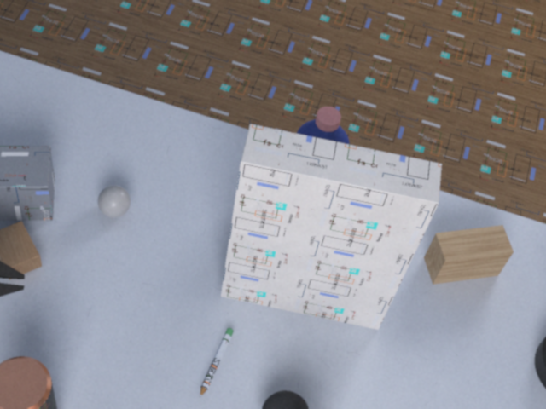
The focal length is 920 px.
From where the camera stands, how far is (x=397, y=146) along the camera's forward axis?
229.5cm

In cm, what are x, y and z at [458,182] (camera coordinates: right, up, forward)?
(45.2, 5.3, 225.5)

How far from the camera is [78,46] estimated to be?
2357 mm

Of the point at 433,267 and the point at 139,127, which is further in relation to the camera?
the point at 139,127

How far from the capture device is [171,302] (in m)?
1.16

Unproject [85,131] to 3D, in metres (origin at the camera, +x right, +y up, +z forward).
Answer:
(-0.262, 0.102, 1.288)

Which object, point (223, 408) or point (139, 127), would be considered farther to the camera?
point (139, 127)

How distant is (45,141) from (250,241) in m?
0.39

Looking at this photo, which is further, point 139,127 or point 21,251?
point 139,127

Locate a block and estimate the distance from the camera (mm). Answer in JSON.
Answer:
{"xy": [15, 248], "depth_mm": 1140}

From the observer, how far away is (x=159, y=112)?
1322 millimetres

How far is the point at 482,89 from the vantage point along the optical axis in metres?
2.44

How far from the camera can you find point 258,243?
104.9 cm

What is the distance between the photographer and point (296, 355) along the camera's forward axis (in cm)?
113.5

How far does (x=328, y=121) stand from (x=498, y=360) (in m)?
0.37

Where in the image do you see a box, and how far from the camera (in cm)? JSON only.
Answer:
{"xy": [1, 182], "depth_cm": 113.3}

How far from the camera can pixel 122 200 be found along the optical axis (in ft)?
3.89

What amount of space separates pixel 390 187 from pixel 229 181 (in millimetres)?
380

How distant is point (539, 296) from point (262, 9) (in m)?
1.49
